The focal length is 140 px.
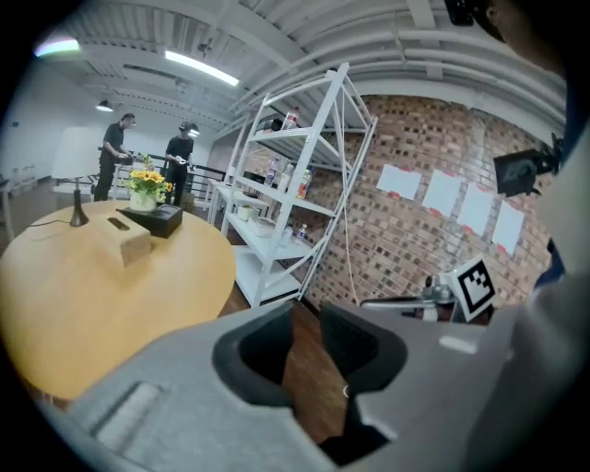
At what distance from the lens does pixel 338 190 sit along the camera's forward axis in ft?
3.942

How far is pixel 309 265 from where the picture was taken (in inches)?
53.67

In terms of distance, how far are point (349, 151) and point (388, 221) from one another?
28.30 inches

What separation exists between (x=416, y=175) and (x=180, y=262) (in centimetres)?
136.8

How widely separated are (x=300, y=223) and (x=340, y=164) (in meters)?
0.704

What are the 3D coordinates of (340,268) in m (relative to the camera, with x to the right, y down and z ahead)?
(0.335, 0.287, 1.148)

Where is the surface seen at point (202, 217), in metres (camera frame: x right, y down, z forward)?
(-1.990, -0.365, 2.447)

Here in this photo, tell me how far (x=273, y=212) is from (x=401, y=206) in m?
1.431

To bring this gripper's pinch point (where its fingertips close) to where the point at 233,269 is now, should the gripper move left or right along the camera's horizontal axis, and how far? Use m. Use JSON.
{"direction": "left", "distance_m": 0.245}

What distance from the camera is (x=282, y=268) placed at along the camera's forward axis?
1549mm

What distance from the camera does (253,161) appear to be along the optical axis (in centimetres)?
229.2

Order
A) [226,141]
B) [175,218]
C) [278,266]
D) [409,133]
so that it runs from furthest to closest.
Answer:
[226,141], [278,266], [409,133], [175,218]

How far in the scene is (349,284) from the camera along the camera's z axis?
3.558 ft

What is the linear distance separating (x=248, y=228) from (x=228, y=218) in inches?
13.55

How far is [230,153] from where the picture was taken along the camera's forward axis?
335.5 cm

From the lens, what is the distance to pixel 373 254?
0.974 m

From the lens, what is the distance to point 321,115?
61.3 centimetres

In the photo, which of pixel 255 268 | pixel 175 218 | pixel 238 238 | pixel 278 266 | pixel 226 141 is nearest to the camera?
pixel 175 218

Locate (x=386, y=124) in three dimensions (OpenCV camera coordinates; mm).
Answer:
(721, -936, 884)

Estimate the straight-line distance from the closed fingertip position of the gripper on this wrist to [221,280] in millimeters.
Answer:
377

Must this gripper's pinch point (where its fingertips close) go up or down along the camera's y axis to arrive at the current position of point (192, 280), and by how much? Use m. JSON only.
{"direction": "down", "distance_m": 0.075}

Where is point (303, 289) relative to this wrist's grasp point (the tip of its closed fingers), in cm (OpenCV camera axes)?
(1.6, 48.8, 123.5)

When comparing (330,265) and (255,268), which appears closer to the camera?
(330,265)

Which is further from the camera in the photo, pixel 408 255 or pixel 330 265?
pixel 330 265

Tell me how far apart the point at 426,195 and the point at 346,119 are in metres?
0.884

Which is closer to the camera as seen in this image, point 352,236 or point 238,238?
point 352,236

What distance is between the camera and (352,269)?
3.537 ft
